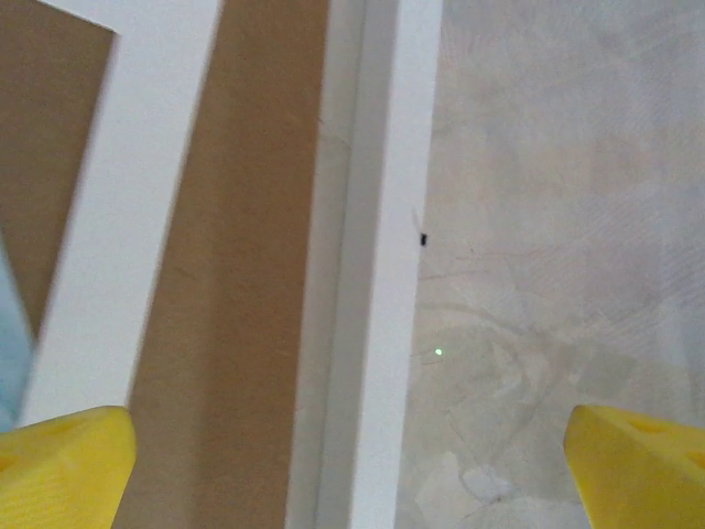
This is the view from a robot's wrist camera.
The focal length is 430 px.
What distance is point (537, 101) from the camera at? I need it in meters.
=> 0.208 m
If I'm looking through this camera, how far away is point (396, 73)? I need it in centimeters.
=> 14.5 cm
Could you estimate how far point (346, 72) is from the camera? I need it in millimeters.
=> 161 mm
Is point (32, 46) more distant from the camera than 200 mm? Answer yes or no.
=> no
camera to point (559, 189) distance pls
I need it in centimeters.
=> 21.8 cm
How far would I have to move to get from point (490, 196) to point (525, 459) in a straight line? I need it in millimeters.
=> 130 mm
